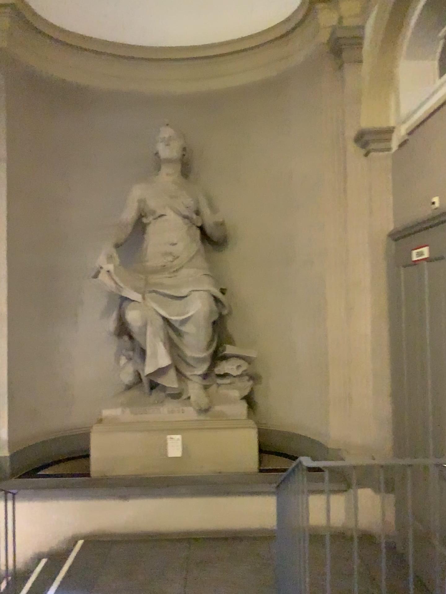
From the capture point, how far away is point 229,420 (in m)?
4.85

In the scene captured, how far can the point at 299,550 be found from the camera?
215 cm

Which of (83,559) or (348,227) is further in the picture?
(348,227)

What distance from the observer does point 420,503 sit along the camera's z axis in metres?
3.53

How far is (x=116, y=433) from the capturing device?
15.6 feet

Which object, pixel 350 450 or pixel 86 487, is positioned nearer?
pixel 86 487

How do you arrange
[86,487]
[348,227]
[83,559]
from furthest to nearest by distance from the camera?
[348,227]
[86,487]
[83,559]

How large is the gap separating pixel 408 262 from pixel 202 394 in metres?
2.36

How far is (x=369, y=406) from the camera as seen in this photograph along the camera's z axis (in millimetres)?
4656

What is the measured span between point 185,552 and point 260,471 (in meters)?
1.07

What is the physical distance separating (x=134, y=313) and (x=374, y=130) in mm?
2807

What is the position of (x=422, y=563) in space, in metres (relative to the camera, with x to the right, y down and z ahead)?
(1.50, 2.04, 3.69)

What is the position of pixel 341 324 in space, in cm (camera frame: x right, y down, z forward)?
(116, 34, 482)

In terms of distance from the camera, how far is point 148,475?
4785 millimetres

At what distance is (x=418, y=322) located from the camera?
369 cm

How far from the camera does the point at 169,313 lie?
4723 millimetres

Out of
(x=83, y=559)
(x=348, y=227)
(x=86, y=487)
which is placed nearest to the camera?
(x=83, y=559)

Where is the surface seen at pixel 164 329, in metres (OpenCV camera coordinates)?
(-0.55, 0.38, 4.75)

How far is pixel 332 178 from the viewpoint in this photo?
4.94m

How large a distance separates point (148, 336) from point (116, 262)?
2.64 ft

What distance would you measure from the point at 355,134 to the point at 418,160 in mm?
928

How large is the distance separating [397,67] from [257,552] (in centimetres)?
437
